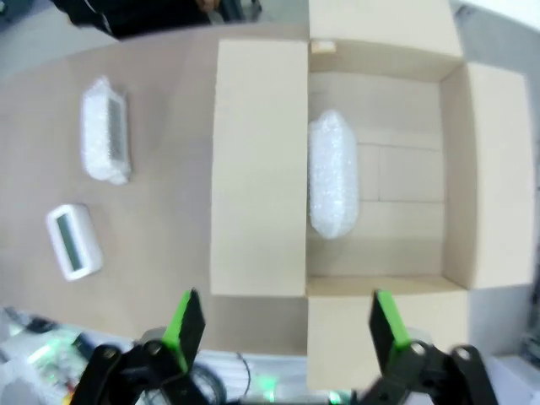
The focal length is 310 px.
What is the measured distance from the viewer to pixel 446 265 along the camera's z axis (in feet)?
1.494

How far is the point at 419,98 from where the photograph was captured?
46.8cm

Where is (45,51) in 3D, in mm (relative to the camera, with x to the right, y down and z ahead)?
(-1506, -1056, 1453)

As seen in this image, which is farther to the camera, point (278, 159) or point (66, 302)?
point (66, 302)

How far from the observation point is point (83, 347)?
2.208 feet

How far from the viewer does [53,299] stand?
538 mm

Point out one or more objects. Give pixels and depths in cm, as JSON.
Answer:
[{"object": "wrapped clock", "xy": [333, 176], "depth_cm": 39.9}, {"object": "box", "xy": [472, 169], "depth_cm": 38.1}]

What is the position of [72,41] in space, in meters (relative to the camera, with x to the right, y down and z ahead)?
(-1.236, -1.052, 1.430)

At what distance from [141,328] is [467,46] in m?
1.943

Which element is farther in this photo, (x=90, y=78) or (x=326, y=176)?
(x=90, y=78)

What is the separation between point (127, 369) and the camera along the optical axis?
0.283 ft

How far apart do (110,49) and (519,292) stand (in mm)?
2106

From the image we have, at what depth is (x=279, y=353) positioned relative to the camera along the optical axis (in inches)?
19.78

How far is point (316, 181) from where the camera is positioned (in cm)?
41.0

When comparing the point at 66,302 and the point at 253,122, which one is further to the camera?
the point at 66,302

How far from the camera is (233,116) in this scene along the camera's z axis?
1.225ft

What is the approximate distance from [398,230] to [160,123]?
0.448 metres

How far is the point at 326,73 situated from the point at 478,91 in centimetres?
25.3
